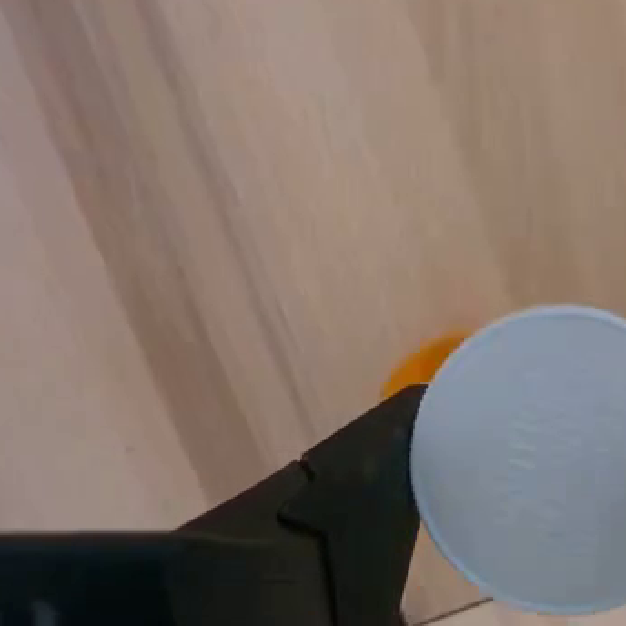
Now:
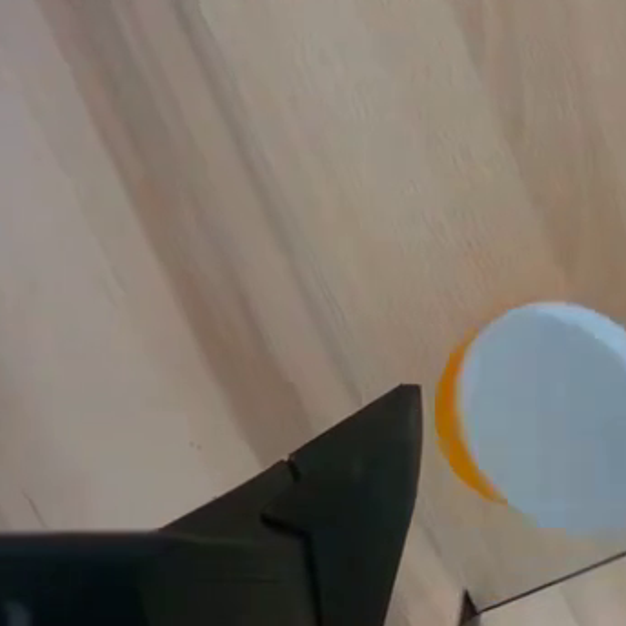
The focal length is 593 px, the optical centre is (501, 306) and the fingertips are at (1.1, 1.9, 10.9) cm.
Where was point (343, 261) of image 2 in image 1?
[293, 270]
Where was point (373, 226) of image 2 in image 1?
[327, 237]
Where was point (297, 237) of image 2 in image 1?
[251, 243]
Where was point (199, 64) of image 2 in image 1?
[159, 64]
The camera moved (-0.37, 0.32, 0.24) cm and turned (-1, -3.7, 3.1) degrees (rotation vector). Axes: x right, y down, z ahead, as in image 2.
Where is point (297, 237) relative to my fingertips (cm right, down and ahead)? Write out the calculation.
Same point in image 1: (251, 243)
Lens distortion: small
Without the rotation = (251, 243) rotated by (1, 3.7, -3.1) degrees = (291, 246)
Disparity in y = 246 − 237 = 9 px, too small to triangulate
Depth ≈ 23.3 cm
Right of the camera = (x − centre x) × depth ÷ focal length = (297 − 501) × 23.3 ÷ 593 = -8.0 cm
Down from the camera = (y − centre y) × depth ÷ focal length = (237 − 306) × 23.3 ÷ 593 = -2.7 cm
Offset = (right, down, depth) − fingertips = (-8.0, -2.7, 23.3) − (1.1, 1.9, 10.9) = (-9.1, -4.6, 12.4) cm
If I closed now, would that point be between the fingertips? no
